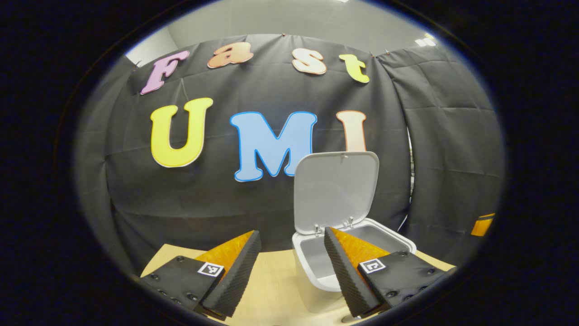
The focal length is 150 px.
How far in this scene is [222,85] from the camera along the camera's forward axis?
0.560m

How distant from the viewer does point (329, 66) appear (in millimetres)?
676

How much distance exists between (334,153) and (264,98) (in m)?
0.514

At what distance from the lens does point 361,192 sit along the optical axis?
321mm

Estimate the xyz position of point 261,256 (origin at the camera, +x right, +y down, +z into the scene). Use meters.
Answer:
(-0.127, 0.478, 0.542)

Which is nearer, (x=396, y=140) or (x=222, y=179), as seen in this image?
(x=222, y=179)

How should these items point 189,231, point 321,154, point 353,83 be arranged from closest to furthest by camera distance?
point 321,154, point 189,231, point 353,83

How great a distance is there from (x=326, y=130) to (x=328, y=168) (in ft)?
1.545

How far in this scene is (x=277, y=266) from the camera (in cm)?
47.1

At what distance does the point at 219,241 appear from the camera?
23.69 inches

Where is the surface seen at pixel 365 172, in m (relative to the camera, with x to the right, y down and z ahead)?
(0.180, 0.017, 0.308)

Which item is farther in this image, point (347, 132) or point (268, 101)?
point (347, 132)

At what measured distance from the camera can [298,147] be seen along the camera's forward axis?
66.9cm

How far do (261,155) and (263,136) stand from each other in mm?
97

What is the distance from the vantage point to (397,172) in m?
0.785

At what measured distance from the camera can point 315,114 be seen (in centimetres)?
67.7

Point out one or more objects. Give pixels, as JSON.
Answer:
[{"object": "grey desktop bin", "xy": [312, 267]}]

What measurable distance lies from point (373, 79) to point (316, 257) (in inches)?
47.89
